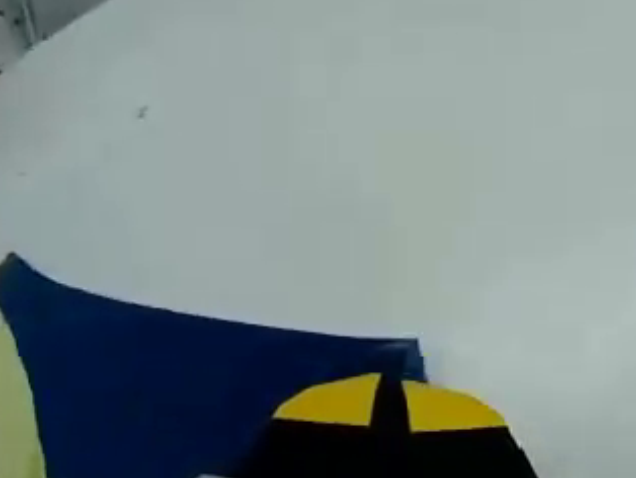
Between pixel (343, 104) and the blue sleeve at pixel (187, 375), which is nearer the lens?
the blue sleeve at pixel (187, 375)

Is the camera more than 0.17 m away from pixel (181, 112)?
yep

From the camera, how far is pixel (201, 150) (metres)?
approximately 0.319 m

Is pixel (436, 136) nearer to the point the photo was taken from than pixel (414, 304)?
nope

